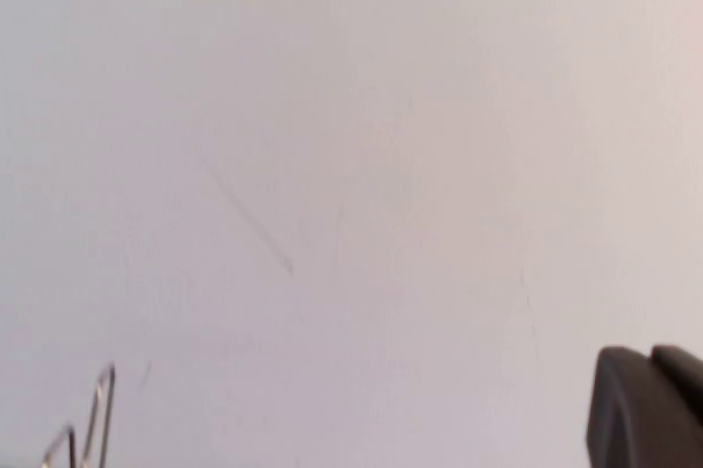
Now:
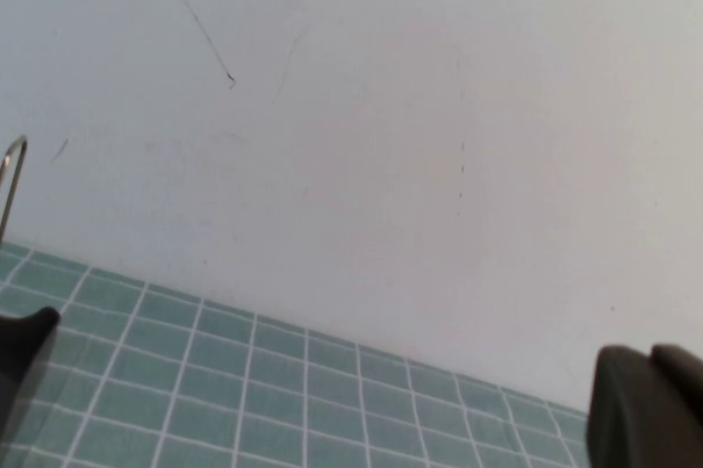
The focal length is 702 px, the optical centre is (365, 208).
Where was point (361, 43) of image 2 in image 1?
[399, 204]
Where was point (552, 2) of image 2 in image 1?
[565, 123]
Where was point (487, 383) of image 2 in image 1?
out of view
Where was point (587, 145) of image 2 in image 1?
[644, 245]
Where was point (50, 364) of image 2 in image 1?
out of view
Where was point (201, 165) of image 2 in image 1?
[277, 355]
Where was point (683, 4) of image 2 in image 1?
[691, 92]
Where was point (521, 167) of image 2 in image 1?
[585, 282]
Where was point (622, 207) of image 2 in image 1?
[702, 297]
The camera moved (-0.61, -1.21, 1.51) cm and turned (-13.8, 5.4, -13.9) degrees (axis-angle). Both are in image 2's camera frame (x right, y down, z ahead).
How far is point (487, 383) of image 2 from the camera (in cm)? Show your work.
In image 1: out of view, so can't triangulate
Depth by eye ≈ 67.3 cm
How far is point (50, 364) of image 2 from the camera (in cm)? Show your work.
In image 1: out of view, so can't triangulate
Depth by eye ≈ 47.6 cm
